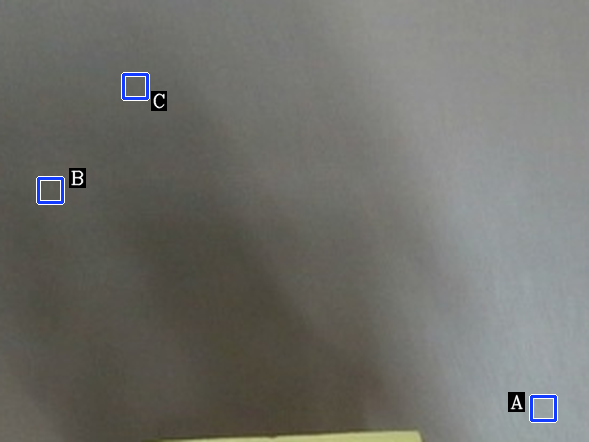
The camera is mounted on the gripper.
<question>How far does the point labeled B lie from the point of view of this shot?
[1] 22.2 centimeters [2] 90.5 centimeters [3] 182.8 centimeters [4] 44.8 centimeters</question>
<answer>[1]</answer>
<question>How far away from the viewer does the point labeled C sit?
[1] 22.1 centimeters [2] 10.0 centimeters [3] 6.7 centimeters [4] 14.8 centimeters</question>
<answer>[1]</answer>
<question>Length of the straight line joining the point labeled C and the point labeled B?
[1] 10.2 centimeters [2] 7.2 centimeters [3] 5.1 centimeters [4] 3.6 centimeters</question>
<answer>[4]</answer>
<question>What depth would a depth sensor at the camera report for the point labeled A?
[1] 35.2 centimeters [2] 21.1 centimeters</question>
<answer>[2]</answer>
